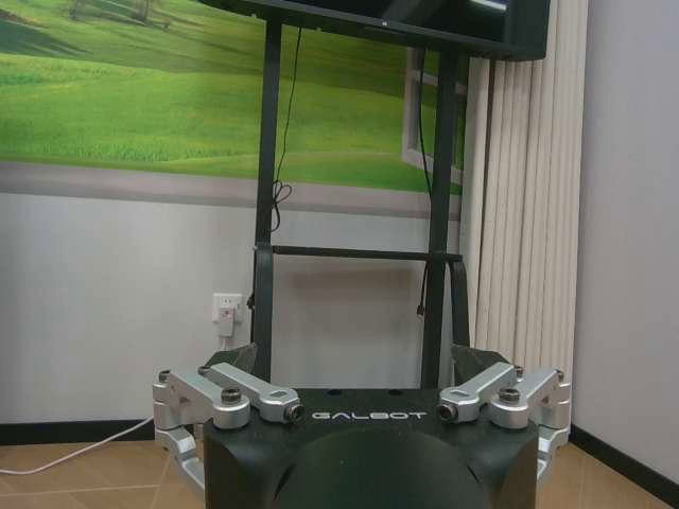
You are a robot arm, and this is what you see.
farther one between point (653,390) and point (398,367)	point (398,367)
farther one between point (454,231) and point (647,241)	point (454,231)
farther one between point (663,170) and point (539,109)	point (539,109)
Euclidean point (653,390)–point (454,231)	68.0 cm
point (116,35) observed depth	113.2 cm
